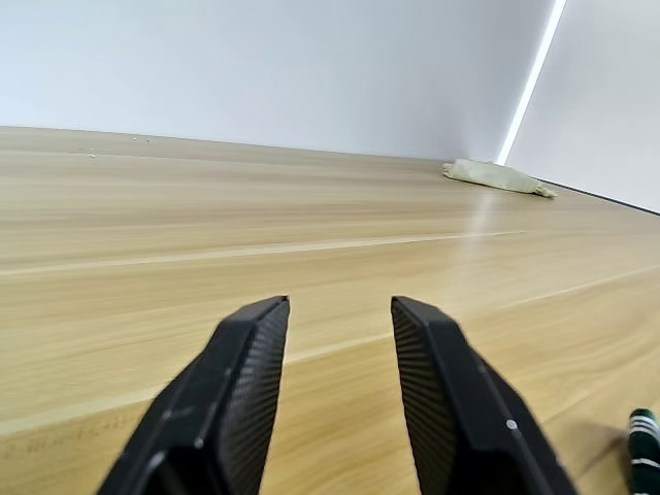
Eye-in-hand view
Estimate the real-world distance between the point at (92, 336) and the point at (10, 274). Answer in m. 0.08 metres
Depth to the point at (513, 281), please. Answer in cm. 27 centimetres
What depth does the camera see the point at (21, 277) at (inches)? 7 inches
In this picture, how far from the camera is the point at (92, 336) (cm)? 15 centimetres
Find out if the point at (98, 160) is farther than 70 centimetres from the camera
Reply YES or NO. NO
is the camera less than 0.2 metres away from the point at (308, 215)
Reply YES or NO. NO
